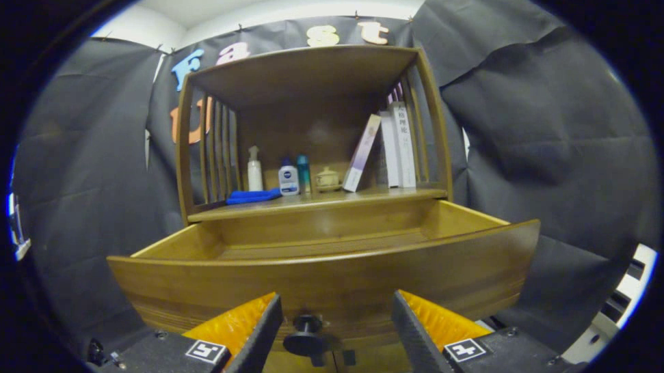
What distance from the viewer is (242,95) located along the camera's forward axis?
0.60m

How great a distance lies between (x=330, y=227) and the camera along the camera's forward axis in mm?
480

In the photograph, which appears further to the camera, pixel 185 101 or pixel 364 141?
pixel 364 141

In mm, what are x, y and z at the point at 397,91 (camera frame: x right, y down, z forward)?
(198, -346, 603)

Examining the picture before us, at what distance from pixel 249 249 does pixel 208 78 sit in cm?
50.9

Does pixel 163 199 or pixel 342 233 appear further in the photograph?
pixel 163 199

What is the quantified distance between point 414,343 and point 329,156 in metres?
0.73

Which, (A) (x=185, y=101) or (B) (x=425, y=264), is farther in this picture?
(A) (x=185, y=101)

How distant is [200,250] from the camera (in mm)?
369

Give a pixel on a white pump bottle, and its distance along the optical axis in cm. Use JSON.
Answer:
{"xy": [254, 171], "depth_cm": 72.4}

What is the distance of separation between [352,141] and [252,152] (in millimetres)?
356

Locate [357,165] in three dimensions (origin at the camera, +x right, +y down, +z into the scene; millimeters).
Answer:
(67, -65, 585)

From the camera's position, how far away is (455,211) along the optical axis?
32.9 centimetres

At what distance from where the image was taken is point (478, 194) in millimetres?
884

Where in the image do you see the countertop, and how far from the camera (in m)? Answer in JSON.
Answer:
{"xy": [319, 201], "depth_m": 0.444}

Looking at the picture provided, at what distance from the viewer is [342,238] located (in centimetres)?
48.4

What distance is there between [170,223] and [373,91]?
1.30 meters

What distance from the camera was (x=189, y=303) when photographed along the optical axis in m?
0.15

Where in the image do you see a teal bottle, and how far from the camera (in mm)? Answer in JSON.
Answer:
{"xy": [303, 173], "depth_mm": 749}

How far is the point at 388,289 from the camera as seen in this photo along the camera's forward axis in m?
0.15
